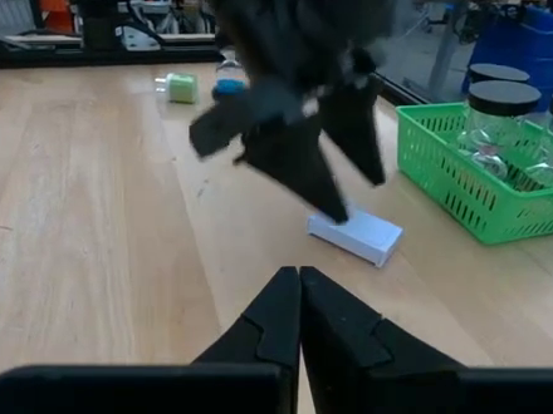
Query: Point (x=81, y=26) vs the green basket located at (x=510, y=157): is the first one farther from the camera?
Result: yep
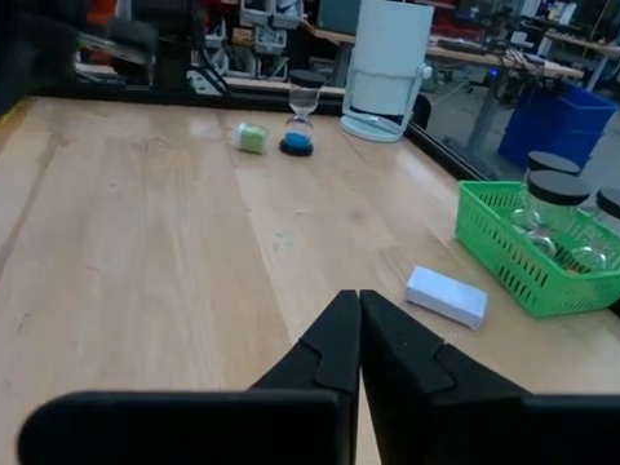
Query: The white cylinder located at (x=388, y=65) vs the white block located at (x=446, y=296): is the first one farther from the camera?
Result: yep
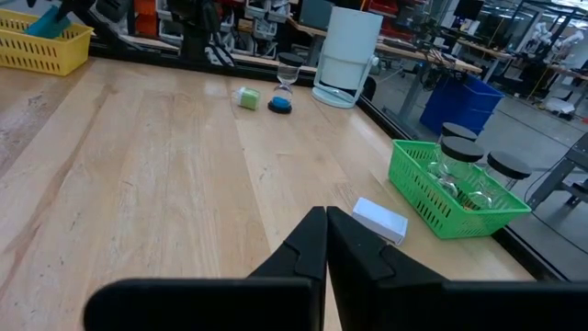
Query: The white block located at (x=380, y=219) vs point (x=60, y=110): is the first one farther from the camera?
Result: nope
